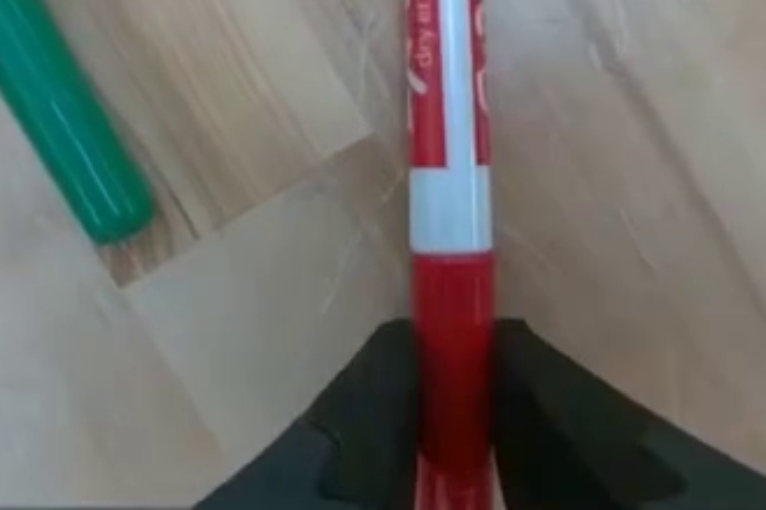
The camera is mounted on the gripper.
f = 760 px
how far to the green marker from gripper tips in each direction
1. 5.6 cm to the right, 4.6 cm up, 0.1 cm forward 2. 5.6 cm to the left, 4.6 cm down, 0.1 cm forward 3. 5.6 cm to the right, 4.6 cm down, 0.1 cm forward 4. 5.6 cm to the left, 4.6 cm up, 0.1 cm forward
4. 5.6 cm to the left, 4.6 cm up, 0.1 cm forward
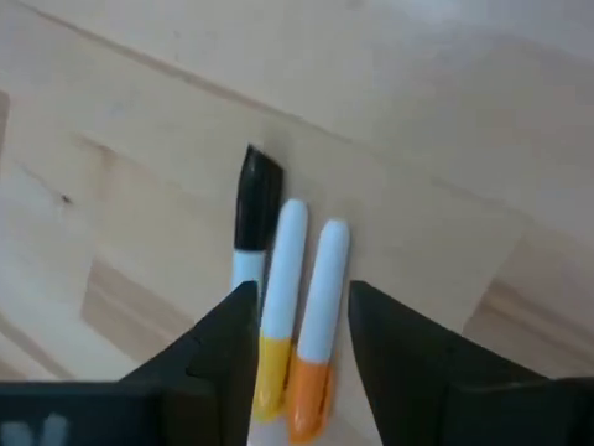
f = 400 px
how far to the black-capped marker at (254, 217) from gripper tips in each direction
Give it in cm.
1.4 cm to the left, 0.7 cm up, 4.2 cm forward
